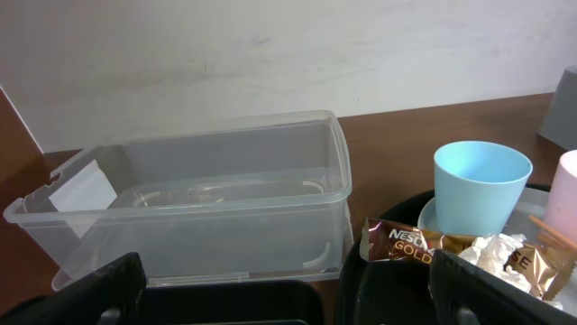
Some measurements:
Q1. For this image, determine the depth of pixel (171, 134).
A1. 16.4 in

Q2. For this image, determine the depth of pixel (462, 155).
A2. 11.6 in

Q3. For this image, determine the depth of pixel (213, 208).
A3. 9.4 in

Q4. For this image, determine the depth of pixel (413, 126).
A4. 21.7 in

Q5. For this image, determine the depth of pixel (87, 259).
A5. 11.6 in

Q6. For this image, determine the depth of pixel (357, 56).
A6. 22.2 in

